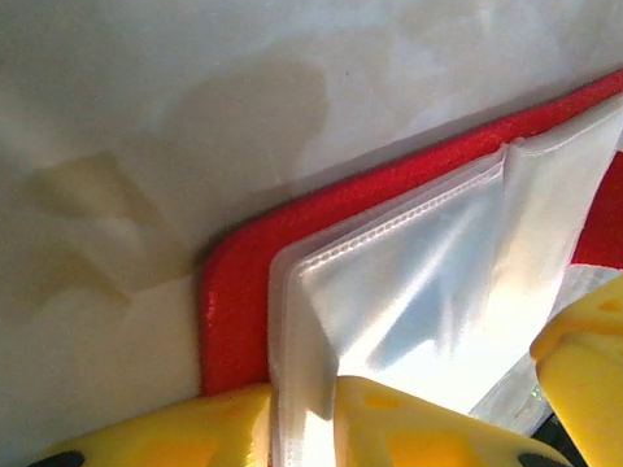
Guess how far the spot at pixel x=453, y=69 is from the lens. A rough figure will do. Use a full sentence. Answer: In camera coordinates, the spot at pixel x=453, y=69 has a depth of 0.09m.
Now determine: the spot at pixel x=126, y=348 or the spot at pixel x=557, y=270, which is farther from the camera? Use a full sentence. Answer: Of the spot at pixel x=126, y=348 and the spot at pixel x=557, y=270, the camera is farther from the spot at pixel x=557, y=270.
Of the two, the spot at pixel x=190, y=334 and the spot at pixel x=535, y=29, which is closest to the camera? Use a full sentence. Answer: Of the spot at pixel x=190, y=334 and the spot at pixel x=535, y=29, the lower depth value goes to the spot at pixel x=190, y=334.
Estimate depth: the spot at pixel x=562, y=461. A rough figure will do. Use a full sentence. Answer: Relative to the camera, the spot at pixel x=562, y=461 sits at a depth of 0.06m.
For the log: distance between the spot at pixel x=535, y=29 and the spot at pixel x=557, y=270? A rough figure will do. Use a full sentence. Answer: In the real scene, the spot at pixel x=535, y=29 and the spot at pixel x=557, y=270 are separated by 0.10m, point to point.
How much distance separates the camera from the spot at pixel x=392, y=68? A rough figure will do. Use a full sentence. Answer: The scene depth at the spot at pixel x=392, y=68 is 0.08m.
